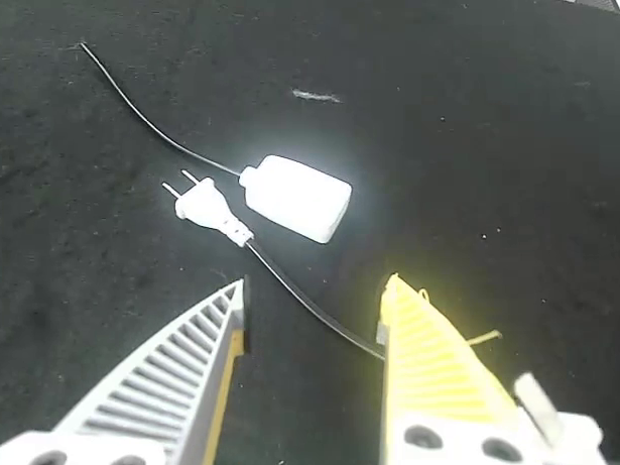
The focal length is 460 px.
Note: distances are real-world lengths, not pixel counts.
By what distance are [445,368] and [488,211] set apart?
19.9 centimetres

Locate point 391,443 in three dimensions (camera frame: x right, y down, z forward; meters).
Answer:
(0.013, 0.033, 0.072)

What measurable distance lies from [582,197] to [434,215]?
10.0 centimetres

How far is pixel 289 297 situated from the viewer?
0.219 meters

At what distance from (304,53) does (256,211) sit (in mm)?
141

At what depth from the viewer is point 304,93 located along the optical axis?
297mm

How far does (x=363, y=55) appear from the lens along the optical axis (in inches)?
12.90

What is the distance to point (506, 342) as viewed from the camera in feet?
0.739

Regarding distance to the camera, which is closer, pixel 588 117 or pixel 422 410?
pixel 422 410

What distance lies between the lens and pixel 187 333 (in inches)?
4.06

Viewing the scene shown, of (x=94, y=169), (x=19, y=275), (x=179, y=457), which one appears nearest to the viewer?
(x=179, y=457)

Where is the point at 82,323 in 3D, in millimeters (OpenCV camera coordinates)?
(-99, 39, 198)

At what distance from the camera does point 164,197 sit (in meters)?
0.238

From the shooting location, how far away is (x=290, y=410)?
0.193 meters

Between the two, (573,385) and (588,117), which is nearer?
(573,385)

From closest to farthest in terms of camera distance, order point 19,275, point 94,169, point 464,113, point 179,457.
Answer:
point 179,457 < point 19,275 < point 94,169 < point 464,113

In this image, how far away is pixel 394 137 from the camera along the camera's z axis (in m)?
0.288

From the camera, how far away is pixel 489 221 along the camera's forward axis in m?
0.264

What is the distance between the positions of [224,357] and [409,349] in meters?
0.040

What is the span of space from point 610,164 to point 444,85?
0.119 m

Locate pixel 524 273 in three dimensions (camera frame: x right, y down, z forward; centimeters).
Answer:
(11.4, 2.2, 24.8)

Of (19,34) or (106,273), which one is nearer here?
(106,273)

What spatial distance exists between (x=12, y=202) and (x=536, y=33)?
1.292ft
